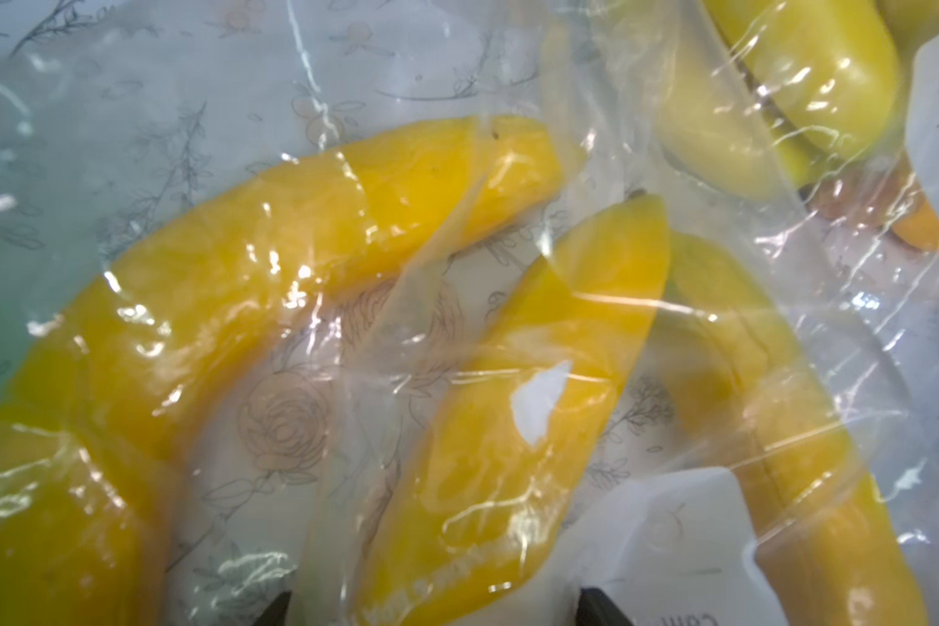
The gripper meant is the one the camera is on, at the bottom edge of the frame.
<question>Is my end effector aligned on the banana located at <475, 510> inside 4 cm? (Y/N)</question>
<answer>Y</answer>
